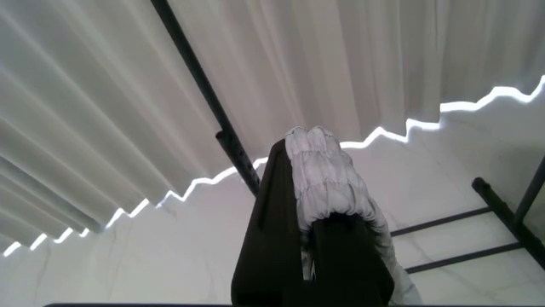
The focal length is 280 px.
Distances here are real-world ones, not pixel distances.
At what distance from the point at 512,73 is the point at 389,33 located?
0.70m

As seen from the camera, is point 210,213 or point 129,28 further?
point 210,213

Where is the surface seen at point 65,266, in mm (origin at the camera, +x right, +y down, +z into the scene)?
(-1164, 619, 1504)

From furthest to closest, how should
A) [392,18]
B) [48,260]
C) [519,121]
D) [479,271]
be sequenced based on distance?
[48,260] → [519,121] → [392,18] → [479,271]

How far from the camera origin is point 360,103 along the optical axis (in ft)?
4.26

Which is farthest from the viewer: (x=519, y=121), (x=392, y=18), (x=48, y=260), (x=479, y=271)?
(x=48, y=260)

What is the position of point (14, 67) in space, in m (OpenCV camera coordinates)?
(-0.990, -0.332, 1.026)

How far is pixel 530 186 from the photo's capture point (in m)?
0.79

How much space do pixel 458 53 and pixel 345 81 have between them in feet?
1.62

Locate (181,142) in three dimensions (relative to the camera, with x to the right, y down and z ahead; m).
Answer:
(-0.459, -0.061, 1.365)

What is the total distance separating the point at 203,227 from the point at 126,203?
1.727 feet

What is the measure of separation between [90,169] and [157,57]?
720mm

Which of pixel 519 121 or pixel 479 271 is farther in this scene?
pixel 519 121

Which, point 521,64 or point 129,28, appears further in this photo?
point 521,64

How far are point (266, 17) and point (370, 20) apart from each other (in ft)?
1.31

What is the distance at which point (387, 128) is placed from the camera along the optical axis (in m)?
1.40

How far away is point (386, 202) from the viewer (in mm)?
1159

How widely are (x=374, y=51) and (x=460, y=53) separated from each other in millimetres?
386

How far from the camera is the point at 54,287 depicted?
142.4 centimetres

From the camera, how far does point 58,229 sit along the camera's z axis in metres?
1.65

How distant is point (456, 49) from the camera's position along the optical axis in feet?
3.81

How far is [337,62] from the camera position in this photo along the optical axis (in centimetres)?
115.5

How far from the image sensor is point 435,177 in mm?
1168
